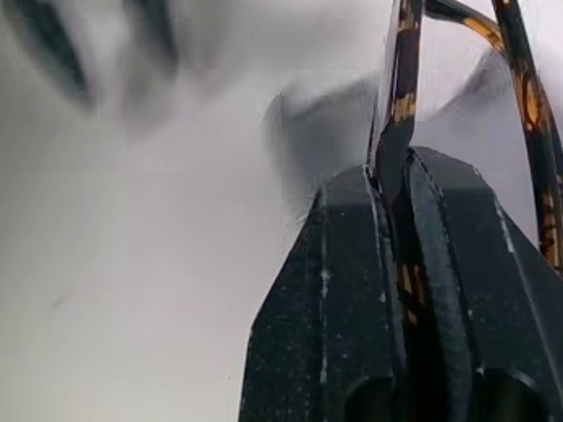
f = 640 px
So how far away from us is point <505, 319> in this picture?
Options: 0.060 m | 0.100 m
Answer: 0.060 m
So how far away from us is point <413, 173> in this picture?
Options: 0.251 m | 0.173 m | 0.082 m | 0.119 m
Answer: 0.082 m
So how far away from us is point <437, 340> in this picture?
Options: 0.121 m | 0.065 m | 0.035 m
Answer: 0.065 m
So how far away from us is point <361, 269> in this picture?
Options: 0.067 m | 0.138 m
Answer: 0.067 m
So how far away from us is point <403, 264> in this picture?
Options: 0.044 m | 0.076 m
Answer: 0.076 m
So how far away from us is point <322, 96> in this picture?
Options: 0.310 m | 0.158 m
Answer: 0.310 m
